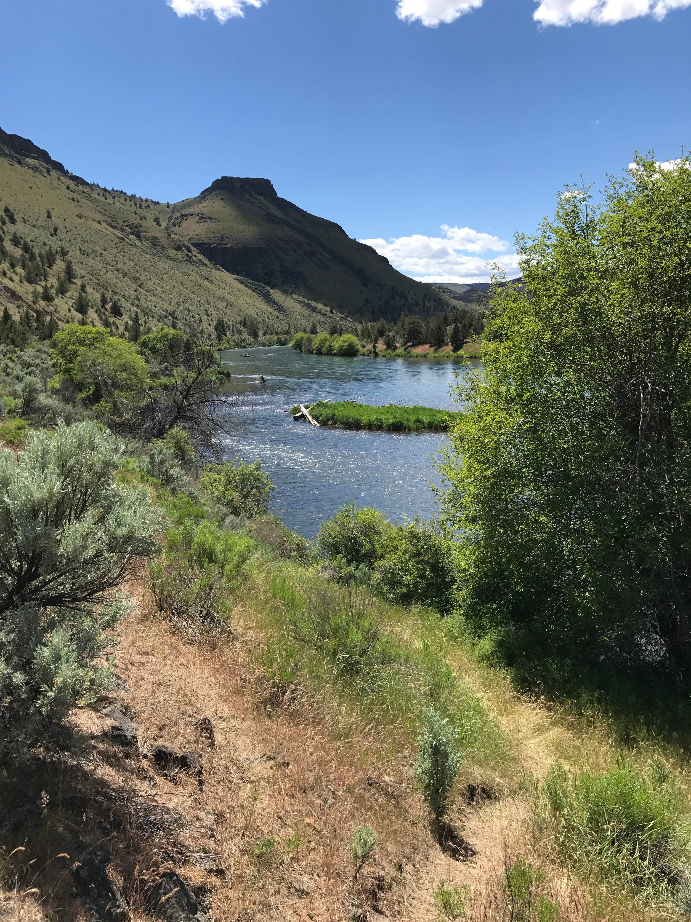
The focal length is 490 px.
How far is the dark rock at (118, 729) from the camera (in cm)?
382.8
